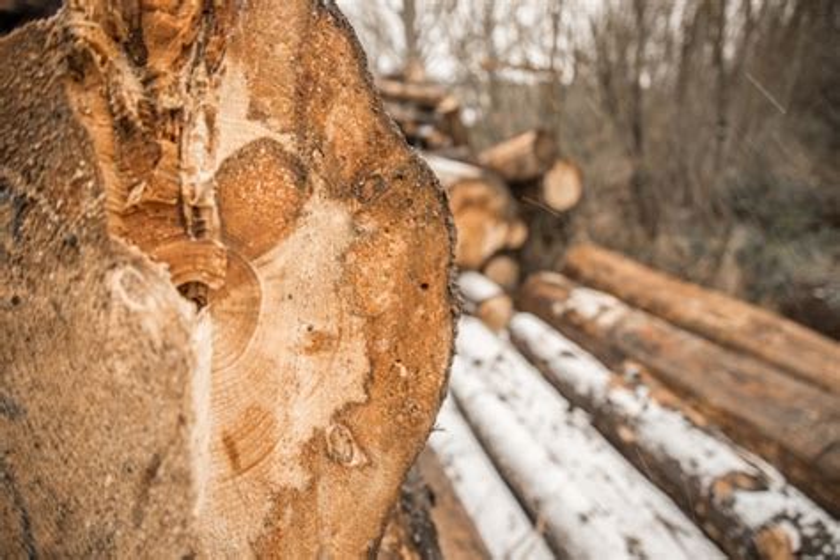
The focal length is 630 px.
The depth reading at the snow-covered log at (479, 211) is 2.6 m.
